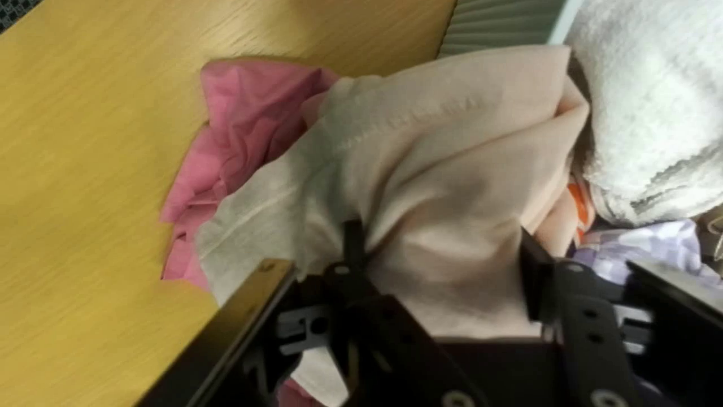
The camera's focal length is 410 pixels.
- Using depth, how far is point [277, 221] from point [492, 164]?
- 0.094 m
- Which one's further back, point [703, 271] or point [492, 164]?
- Point [703, 271]
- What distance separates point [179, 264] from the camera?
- 0.333 m
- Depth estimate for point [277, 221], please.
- 0.182 m
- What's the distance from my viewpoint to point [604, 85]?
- 0.176 m
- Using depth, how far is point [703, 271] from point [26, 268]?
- 0.459 m
